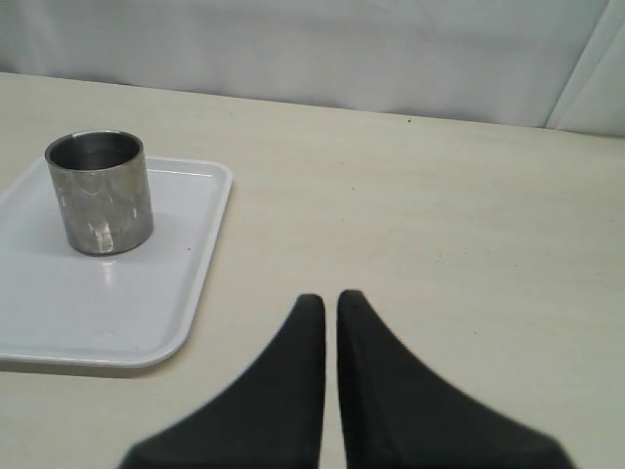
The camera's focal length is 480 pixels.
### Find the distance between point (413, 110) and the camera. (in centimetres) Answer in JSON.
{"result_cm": 65.9}

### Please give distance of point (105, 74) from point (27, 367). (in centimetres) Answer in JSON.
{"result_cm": 49.2}

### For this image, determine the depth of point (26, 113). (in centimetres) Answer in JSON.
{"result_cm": 58.5}

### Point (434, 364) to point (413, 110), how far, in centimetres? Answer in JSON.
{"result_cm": 41.5}

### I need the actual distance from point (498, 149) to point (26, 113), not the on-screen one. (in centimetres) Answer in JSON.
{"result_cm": 57.7}

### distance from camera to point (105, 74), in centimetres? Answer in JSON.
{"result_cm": 68.2}

